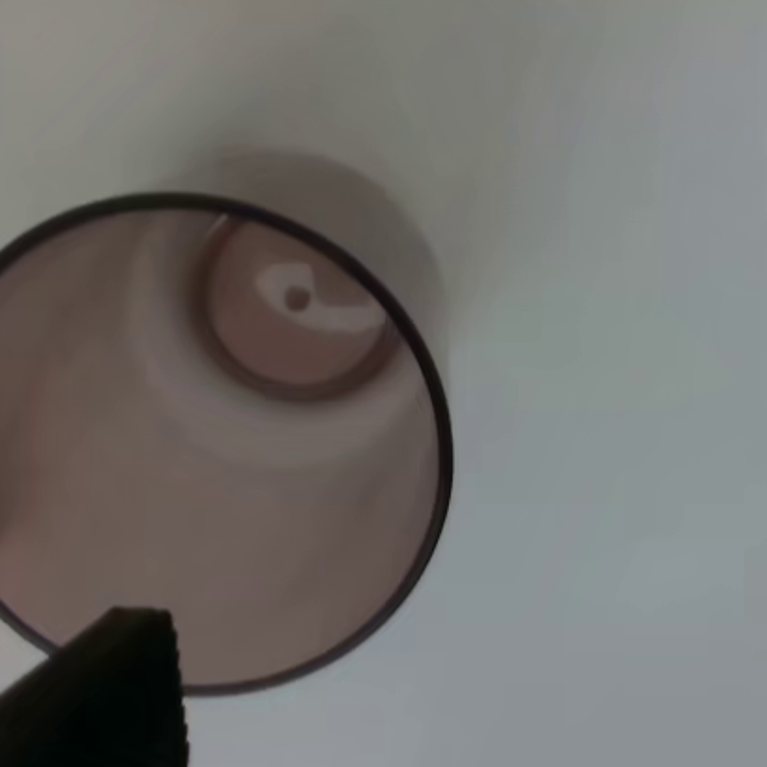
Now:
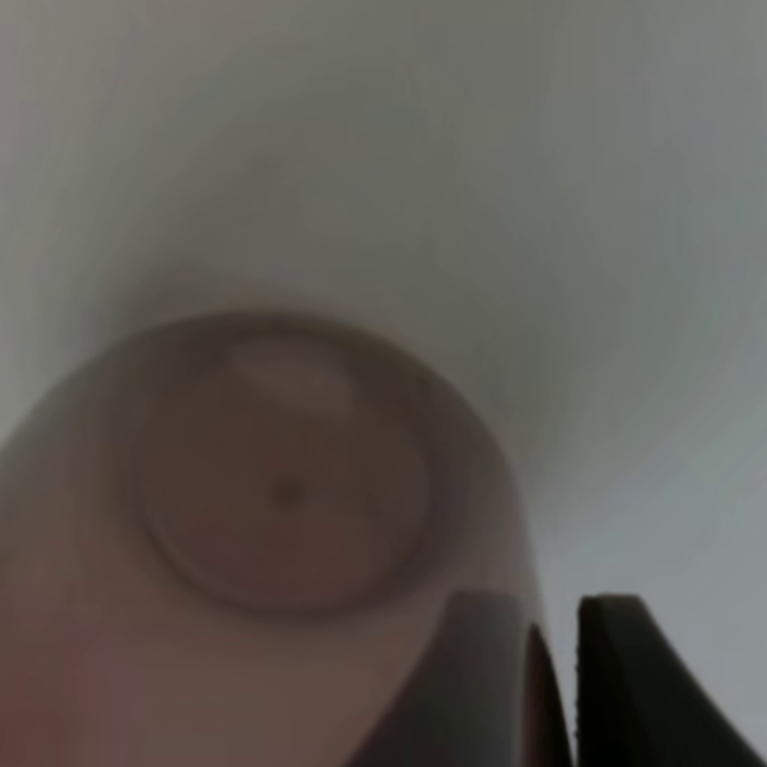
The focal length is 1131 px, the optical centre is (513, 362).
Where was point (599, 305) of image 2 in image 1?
[537, 174]
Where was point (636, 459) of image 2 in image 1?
[558, 282]
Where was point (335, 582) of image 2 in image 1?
[359, 359]
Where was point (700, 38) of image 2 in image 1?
[601, 8]
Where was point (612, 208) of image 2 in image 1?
[547, 111]
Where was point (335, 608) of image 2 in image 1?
[357, 378]
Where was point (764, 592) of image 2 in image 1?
[638, 384]
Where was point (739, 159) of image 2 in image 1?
[623, 84]
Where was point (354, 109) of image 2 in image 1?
[396, 39]
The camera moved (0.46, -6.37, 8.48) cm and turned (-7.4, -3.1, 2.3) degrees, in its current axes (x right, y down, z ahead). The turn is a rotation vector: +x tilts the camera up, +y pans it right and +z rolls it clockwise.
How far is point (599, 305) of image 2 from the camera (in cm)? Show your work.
In image 1: (537, 174)
Lens distortion: small
With the camera's turn undone = (537, 174) rotated by (7.4, 3.1, -2.3) degrees = (589, 17)
Shift in y = 17 - 305 = -288 px
Pixels from centre = 17 - 362 = -345 px
Depth = (focal length * move down - pixels from centre * move ahead) / shift = (1131 * (-6.37) - (-345) * 8.48) / (-288) = (-7204.47 - (-2925.6)) / (-288) = -4278.87 / (-288) = 14.9 cm
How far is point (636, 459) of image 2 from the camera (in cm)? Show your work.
In image 1: (558, 282)
Lens distortion: small
With the camera's turn undone = (558, 282) rotated by (7.4, 3.1, -2.3) degrees = (615, 129)
Shift in y = 129 - 459 = -330 px
Pixels from centre = 129 - 362 = -233 px
Depth = (focal length * move down - pixels from centre * move ahead) / shift = (1131 * (-6.37) - (-233) * 8.48) / (-330) = (-7204.47 - (-1975.84)) / (-330) = -5228.63 / (-330) = 15.8 cm
